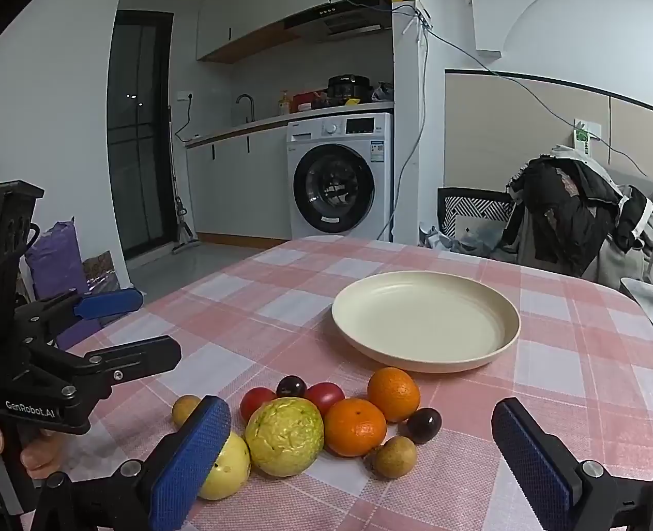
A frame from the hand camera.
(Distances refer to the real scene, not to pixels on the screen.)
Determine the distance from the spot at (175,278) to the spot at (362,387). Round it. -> About 1.9 meters.
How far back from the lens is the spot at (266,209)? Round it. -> About 2.1 meters.
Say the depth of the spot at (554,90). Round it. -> About 1.3 meters.
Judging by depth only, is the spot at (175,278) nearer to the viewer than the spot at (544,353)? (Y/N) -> N.
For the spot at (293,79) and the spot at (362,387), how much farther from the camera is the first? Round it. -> About 1.9 meters.
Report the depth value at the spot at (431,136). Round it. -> About 1.5 meters.
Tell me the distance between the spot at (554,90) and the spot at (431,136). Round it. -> About 0.9 meters.
